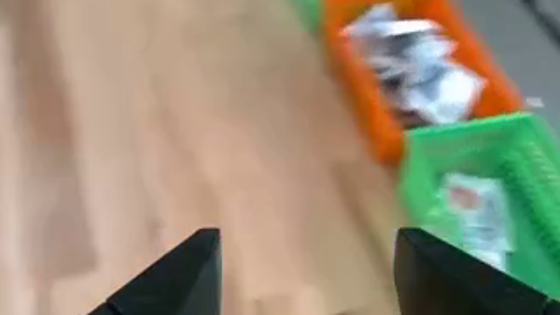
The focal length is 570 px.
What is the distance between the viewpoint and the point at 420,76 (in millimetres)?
434

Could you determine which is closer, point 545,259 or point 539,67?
point 545,259

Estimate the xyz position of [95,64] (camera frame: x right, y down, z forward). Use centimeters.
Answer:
(-14.7, -7.4, 44.8)

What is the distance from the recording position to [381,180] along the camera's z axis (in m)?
0.437

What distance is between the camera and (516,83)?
72.63 inches

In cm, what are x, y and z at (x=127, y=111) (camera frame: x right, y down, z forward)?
(-11.5, -3.5, 42.8)

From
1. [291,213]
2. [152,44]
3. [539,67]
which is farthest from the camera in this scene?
[539,67]

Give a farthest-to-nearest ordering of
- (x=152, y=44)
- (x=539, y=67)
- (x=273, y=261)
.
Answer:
(x=539, y=67)
(x=152, y=44)
(x=273, y=261)

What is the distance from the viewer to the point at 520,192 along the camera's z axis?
0.436 m

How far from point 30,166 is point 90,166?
0.040 m

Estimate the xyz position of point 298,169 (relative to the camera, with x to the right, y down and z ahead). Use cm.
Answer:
(1.3, 0.9, 42.7)

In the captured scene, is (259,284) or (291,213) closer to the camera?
(259,284)

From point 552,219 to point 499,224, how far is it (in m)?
0.036

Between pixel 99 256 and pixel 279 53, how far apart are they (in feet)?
0.767

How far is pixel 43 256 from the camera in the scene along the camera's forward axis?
351 millimetres

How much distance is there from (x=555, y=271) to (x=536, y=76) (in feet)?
5.391

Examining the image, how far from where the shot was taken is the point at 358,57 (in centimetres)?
43.5

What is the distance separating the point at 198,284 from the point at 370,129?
366 mm

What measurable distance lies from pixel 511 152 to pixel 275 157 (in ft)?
0.593

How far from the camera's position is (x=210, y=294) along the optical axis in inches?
3.56

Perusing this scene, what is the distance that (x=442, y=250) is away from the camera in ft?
0.306

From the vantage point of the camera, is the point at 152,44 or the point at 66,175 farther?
the point at 152,44

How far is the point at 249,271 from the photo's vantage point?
37.2 centimetres
